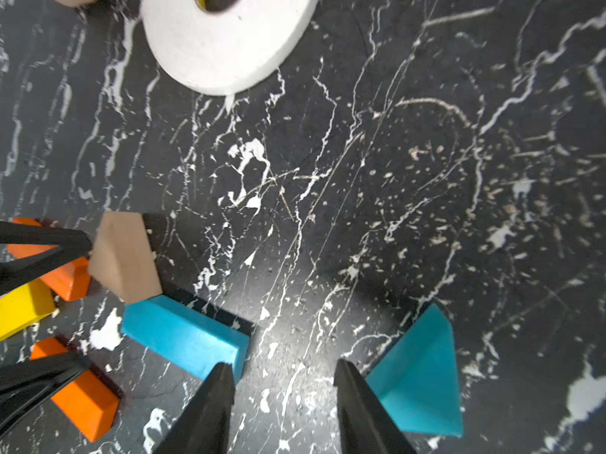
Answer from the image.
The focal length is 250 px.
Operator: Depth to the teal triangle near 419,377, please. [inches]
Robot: ~4.2 in
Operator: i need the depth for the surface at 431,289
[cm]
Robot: ~13.2 cm
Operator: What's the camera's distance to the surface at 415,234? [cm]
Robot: ~13.4 cm
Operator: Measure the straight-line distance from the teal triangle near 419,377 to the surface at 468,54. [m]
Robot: ~0.139 m
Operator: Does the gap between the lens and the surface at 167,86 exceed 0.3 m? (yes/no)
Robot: no
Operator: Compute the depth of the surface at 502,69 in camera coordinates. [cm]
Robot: ~12.5 cm
